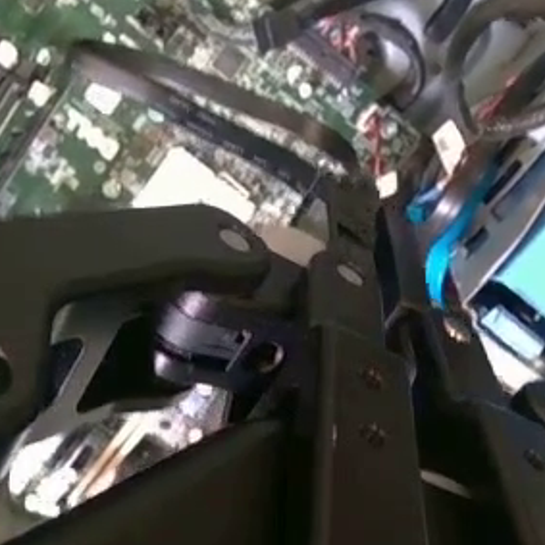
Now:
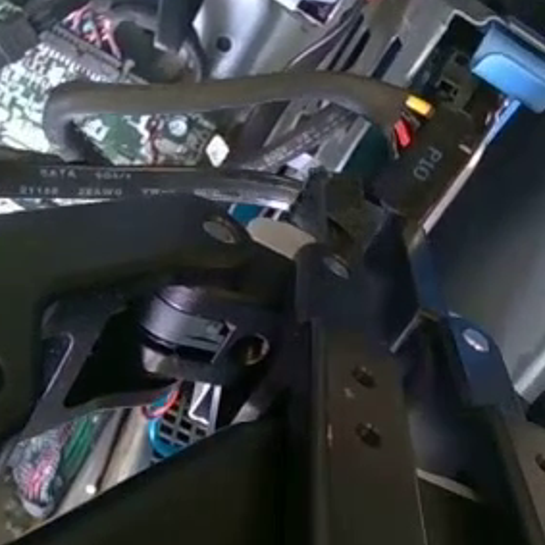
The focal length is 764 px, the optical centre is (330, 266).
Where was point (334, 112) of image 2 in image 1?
out of view
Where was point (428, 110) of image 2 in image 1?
out of view
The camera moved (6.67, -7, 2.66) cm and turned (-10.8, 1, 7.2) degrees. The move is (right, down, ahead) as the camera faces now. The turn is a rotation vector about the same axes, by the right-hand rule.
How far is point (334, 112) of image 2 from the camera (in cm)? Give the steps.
In image 1: out of view, so can't triangulate
Estimated depth: about 18.7 cm
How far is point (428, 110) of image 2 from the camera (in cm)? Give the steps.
In image 1: out of view, so can't triangulate
Estimated depth: about 15.0 cm
